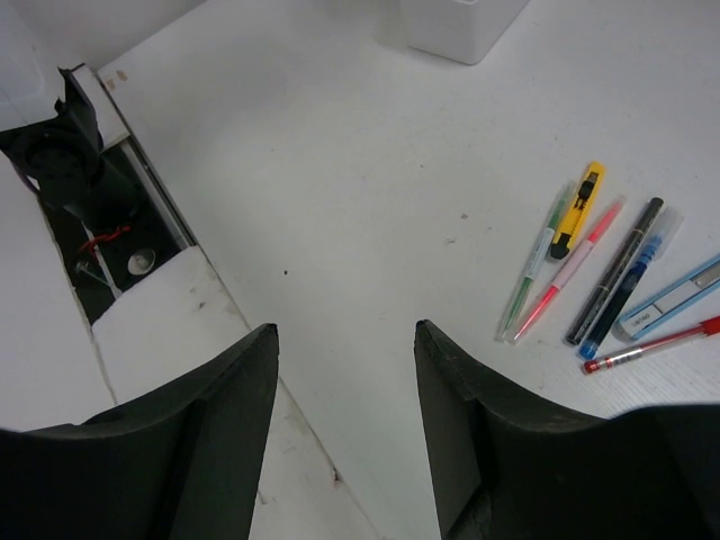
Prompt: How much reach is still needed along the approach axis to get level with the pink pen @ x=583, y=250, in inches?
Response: 6.0

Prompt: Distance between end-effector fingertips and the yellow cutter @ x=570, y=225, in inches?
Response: 10.9

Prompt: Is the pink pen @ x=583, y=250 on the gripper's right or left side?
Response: right

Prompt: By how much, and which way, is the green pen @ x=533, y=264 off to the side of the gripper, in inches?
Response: right: 5.5

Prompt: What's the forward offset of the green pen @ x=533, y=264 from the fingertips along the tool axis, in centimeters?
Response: 14.7

